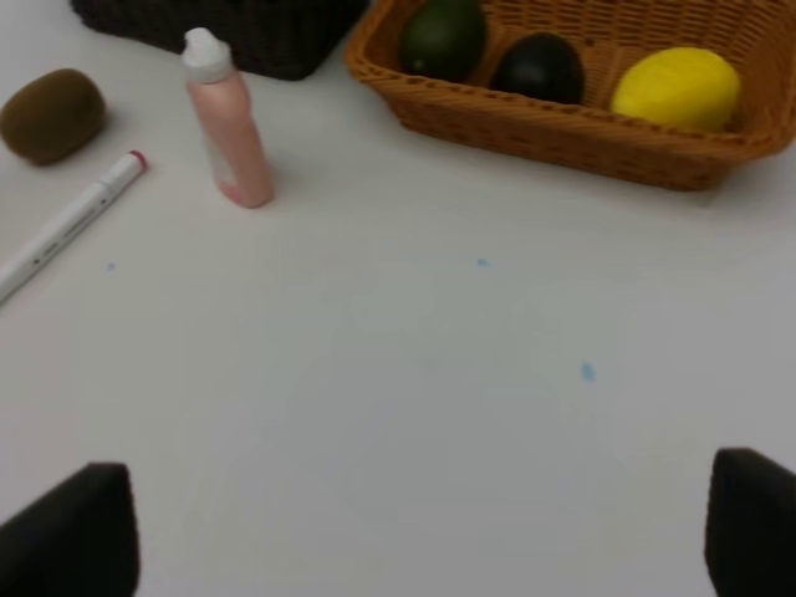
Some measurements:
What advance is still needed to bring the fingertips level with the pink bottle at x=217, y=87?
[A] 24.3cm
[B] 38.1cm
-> B
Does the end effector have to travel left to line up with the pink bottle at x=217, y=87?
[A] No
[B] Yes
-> B
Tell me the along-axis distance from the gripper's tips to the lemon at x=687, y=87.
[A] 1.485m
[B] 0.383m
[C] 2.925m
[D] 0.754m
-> B
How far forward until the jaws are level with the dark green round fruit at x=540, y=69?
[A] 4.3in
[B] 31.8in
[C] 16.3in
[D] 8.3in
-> C
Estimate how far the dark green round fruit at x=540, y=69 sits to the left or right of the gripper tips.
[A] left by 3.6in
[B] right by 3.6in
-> B
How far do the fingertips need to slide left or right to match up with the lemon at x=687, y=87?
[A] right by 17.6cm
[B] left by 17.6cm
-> A
